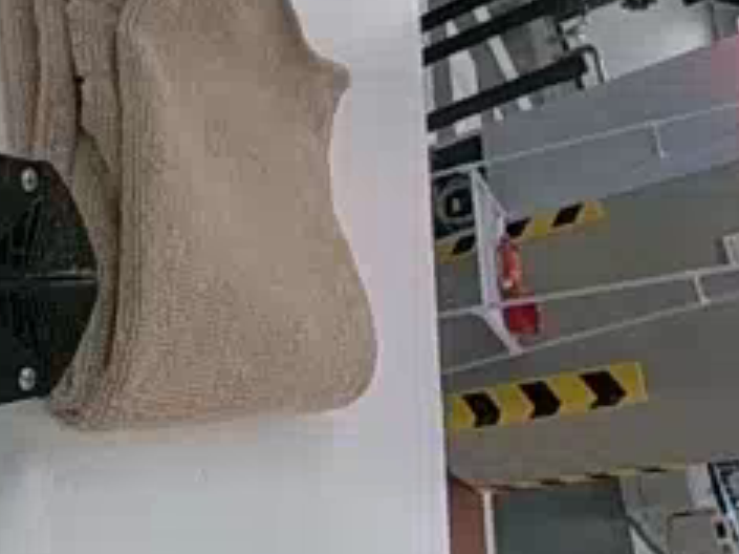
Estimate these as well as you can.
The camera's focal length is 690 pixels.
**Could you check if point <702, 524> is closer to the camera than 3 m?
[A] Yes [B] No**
[B]

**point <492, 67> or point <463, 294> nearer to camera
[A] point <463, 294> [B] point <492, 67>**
[A]

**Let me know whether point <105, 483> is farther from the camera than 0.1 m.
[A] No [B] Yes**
[B]

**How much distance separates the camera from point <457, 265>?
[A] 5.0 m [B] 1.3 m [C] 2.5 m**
[C]

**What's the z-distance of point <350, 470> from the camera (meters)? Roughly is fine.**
0.4 m

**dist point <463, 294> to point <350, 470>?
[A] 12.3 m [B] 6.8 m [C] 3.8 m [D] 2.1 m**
[D]

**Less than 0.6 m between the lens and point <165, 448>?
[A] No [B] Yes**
[B]

